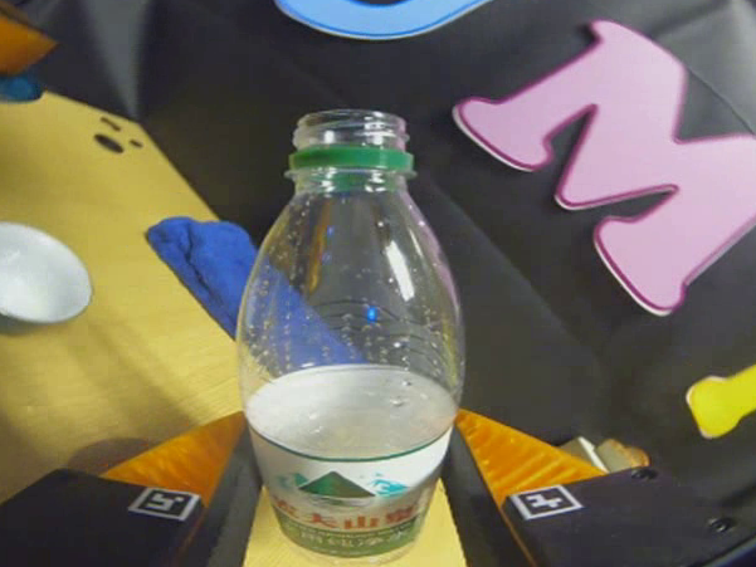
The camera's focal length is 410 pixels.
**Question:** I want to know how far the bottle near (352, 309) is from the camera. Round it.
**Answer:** 10 cm

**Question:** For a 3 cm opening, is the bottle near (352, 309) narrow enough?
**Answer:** no

